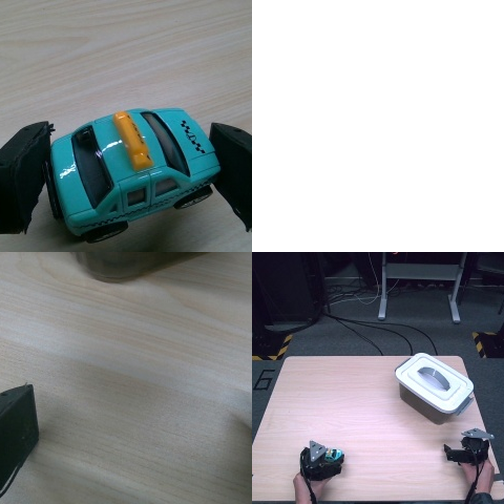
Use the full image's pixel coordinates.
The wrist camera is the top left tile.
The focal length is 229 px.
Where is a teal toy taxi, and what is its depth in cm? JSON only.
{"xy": [134, 168], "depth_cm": 6.3}
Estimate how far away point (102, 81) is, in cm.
15.5
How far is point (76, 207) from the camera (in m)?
0.066
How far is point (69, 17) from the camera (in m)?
0.191
